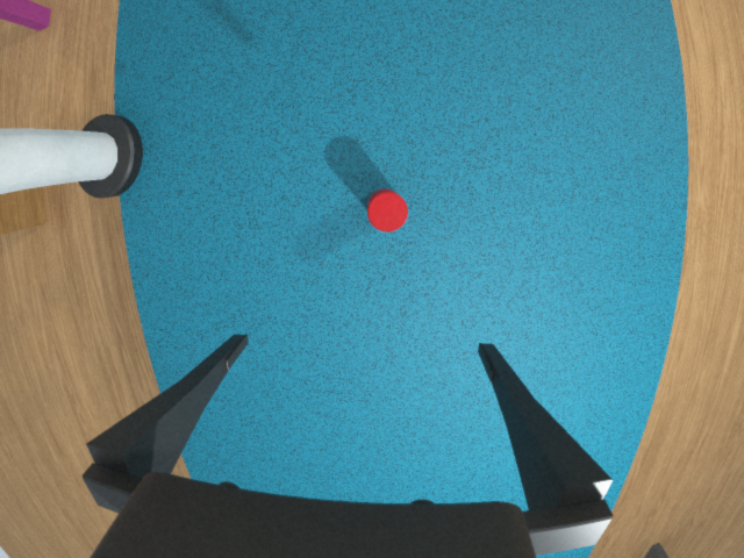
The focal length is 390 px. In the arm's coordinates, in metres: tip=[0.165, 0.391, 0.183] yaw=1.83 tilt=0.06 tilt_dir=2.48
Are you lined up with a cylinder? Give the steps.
Cylinder: at (386, 210)
Going straight down, the gripper lands at: (367, 243)
Gap right in the picture ≈ 0.015 m
Gap up in the picture ≈ 0.037 m
Picture right, in the arm's axes = (cos(yaw), sin(yaw)) = (cos(1.83), sin(1.83)) = (-0.256, 0.967)
Picture up, in the arm's axes = (-sin(yaw), cos(yaw)) = (-0.967, -0.256)
Move = gap right · picture right + gap up · picture up = 0.015 · (-0.256, 0.967) + 0.037 · (-0.967, -0.256) = (-0.040, 0.005) m
Goal = tip + move = (0.165, 0.391) + (-0.040, 0.005) = (0.125, 0.396) m
Distance to move = √((-0.040)² + 0.005²) = 0.040 m
Lined up (within 0.02 m)? 0.040 ≥ 0.02, so no
